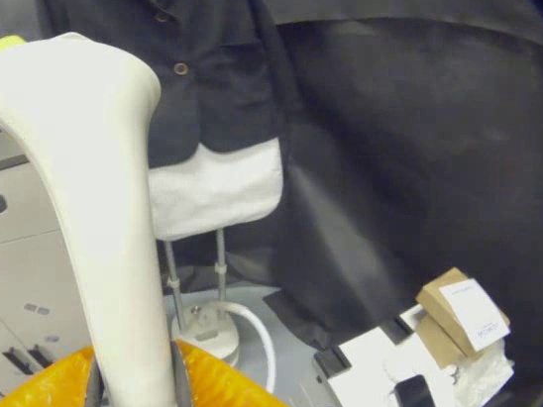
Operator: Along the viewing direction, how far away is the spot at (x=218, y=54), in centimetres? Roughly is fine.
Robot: 55 centimetres
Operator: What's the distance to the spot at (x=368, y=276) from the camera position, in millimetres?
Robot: 1046 millimetres
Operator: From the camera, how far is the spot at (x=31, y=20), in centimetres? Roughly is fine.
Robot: 60 centimetres
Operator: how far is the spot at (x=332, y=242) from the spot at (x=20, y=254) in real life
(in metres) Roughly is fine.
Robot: 0.94 metres
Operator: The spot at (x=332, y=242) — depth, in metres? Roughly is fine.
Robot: 1.10 metres
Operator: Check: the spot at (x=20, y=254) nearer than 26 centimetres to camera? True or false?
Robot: false
